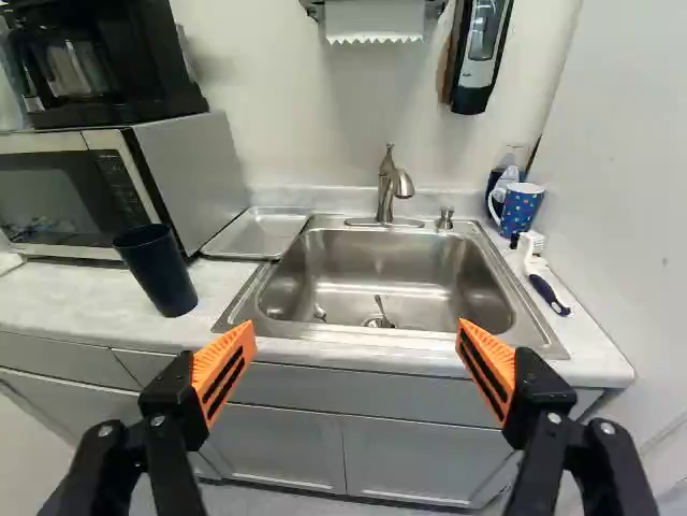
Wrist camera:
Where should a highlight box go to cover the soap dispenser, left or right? right
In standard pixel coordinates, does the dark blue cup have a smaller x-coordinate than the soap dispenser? yes
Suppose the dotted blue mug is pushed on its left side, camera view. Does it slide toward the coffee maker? no
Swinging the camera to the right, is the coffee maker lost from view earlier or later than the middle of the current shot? earlier
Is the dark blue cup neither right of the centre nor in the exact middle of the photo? yes
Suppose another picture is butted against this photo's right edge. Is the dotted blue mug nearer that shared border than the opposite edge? yes
